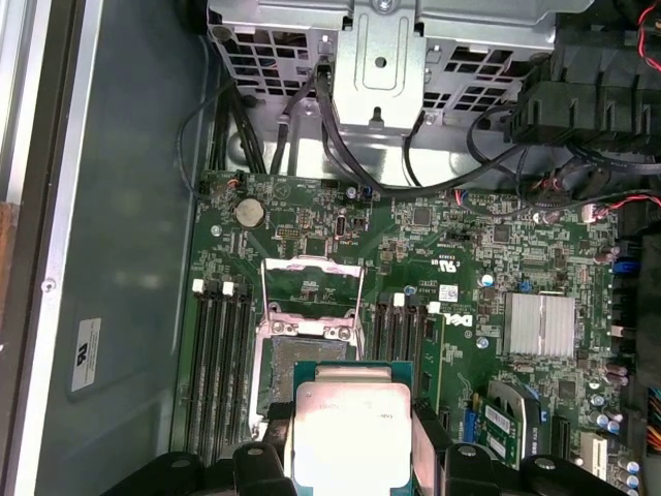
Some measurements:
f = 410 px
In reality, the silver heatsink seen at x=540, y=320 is five centimetres wide.
